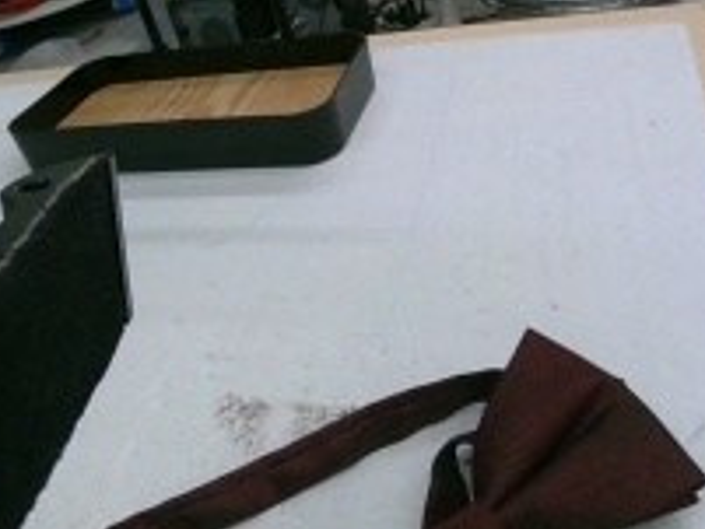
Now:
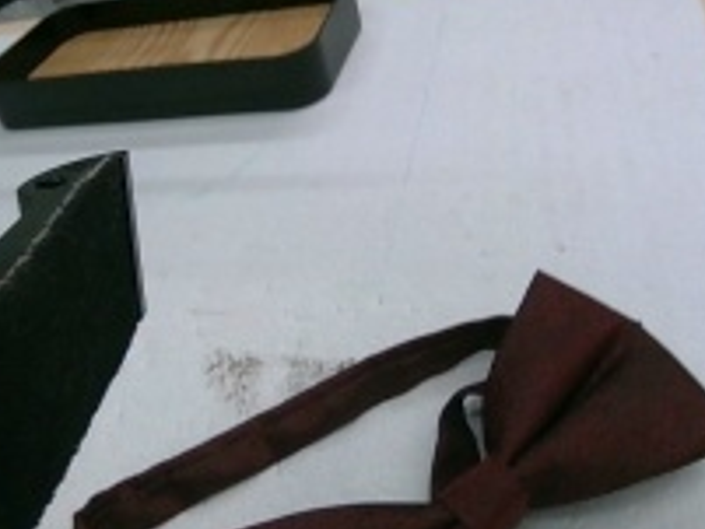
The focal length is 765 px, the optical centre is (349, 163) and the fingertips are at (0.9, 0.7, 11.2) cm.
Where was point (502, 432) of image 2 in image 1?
[488, 479]
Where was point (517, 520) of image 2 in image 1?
out of view
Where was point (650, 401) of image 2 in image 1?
[628, 454]
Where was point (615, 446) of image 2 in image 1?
[594, 496]
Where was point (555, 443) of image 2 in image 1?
[538, 490]
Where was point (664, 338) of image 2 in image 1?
[645, 394]
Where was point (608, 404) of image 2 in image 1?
[588, 456]
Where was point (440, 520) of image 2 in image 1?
out of view
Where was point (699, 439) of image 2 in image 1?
[673, 492]
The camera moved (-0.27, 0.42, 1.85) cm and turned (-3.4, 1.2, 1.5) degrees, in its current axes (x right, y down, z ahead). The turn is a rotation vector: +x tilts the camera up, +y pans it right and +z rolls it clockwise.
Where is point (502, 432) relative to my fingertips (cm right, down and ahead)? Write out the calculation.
Same point in image 1: (488, 479)
Lens distortion: small
Without the rotation = (488, 479) rotated by (3.4, -1.2, -1.5) degrees = (476, 423)
Shift in x = 476 - 502 = -26 px
Pixels from centre = 476 - 349 = 127 px
Depth = (focal length * move right - pixels from centre * move ahead) / shift = (765 * (-0.27) - 127 * 1.85) / (-26) = (-206.55 - 234.95) / (-26) = -441.5 / (-26) = 17.0 cm
Right of the camera = (x - centre x) * depth / focal length = (502 - 349) * 17.0 / 765 = 3.4 cm
Down from the camera = (y - centre y) * depth / focal length = (432 - 163) * 17.0 / 765 = 6.0 cm
From the fingertips = (right, down, depth) - fingertips = (3.4, 6.0, 17.0) - (0.9, 0.7, 11.2) = (2.5, 5.3, 5.8) cm
Between the fingers? no
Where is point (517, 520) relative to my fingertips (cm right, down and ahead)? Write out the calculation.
Same point in image 1: out of view, so can't triangulate
Depth by eye ~ 16.4 cm
Right of the camera = (x - centre x) * depth / focal length = (517 - 349) * 16.4 / 765 = 3.6 cm
Down from the camera = (y - centre y) * depth / focal length = (520 - 163) * 16.4 / 765 = 7.7 cm
From the fingertips = (right, down, depth) - fingertips = (3.6, 7.7, 16.4) - (0.9, 0.7, 11.2) = (2.7, 7.0, 5.2) cm
Between the fingers? no
